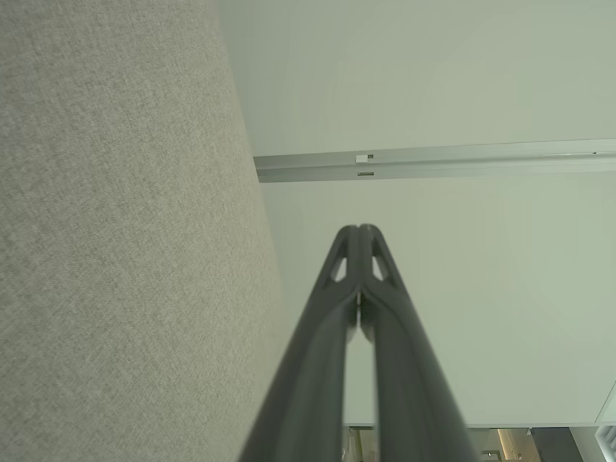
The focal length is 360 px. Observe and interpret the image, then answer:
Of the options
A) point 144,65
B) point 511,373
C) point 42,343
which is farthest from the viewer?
point 511,373

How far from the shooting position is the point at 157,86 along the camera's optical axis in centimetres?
23.0

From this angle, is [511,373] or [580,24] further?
[511,373]

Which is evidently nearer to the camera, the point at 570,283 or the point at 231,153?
the point at 231,153

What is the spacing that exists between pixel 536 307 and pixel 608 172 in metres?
0.375

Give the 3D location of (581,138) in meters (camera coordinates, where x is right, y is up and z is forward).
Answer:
(0.522, 0.177, 0.607)

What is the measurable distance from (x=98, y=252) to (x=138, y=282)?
0.034 meters

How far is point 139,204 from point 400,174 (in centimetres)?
58.7

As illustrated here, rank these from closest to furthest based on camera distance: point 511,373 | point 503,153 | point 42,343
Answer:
point 42,343, point 503,153, point 511,373

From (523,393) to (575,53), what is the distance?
3.153ft

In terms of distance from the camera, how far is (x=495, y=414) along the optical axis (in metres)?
1.099

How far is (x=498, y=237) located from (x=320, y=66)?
0.524 metres

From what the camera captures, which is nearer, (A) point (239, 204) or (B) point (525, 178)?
(A) point (239, 204)

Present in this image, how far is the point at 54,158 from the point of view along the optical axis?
0.527ft

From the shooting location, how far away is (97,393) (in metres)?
0.183

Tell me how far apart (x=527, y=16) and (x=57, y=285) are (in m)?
0.705

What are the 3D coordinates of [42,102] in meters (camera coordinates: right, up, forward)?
(-0.111, 0.054, 0.155)

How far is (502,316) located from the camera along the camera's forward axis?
86.8 centimetres

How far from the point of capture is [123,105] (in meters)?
0.200

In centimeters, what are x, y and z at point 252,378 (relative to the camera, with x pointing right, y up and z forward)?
(-5.5, -14.9, 36.9)

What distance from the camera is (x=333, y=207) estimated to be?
784mm

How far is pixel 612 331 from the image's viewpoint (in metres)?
0.842

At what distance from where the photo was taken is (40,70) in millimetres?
153
